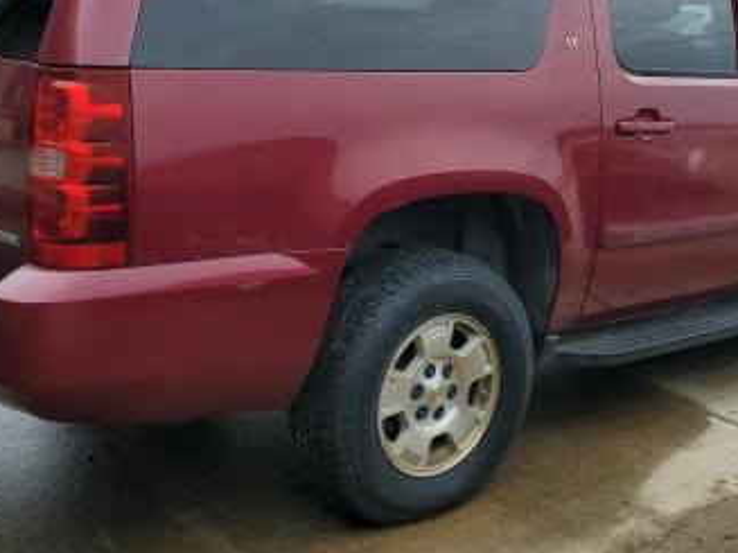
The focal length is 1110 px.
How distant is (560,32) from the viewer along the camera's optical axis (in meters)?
3.51

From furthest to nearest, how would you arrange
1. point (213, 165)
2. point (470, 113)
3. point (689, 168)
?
point (689, 168) → point (470, 113) → point (213, 165)

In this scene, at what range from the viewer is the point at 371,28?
3.08 m

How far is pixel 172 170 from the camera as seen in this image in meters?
2.69

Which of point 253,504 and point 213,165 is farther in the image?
point 253,504

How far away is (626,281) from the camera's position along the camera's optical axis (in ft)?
12.6

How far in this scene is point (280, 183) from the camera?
9.36 feet

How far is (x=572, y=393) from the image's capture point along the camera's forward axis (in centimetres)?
460

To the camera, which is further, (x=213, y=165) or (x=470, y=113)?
(x=470, y=113)

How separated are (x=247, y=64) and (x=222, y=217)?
396 millimetres

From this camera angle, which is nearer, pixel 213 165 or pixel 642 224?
pixel 213 165

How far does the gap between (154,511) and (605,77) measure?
1.99 meters

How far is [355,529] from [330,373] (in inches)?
22.6

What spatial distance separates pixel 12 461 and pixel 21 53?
1.62 meters

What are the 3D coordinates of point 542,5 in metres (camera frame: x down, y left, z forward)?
(-0.87, -0.56, 3.49)

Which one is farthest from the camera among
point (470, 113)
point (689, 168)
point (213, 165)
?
point (689, 168)

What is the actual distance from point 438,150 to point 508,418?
935 millimetres

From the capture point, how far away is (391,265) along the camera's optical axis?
10.7ft

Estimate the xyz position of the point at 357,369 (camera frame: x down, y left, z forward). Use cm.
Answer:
(25, 3, 311)

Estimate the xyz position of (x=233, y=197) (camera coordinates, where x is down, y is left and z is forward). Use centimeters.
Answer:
(-20, 34, 279)

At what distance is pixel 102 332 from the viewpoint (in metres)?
2.69

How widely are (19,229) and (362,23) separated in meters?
1.06

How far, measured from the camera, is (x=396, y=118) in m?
3.06
